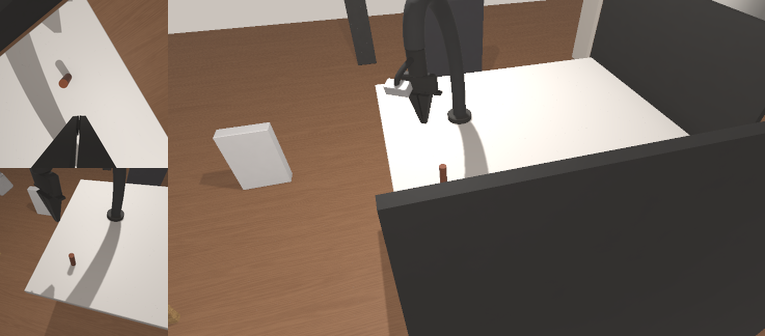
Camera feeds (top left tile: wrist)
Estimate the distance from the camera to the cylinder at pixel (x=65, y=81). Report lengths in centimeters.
Estimated at 28.4 centimeters.

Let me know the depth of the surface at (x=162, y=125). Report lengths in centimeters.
Estimated at 143.0 centimeters.

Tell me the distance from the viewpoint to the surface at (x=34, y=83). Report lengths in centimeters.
The depth is 36.0 centimeters.

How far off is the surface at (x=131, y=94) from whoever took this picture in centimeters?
35.7 centimeters.

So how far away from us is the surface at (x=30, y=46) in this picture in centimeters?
It's 33.0 centimeters away.

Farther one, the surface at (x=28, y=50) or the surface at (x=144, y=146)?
I'd go with the surface at (x=144, y=146).

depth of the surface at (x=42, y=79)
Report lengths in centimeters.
Its depth is about 35.5 centimeters.

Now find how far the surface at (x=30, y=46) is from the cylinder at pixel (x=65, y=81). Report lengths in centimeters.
That's roughly 14.4 centimeters.

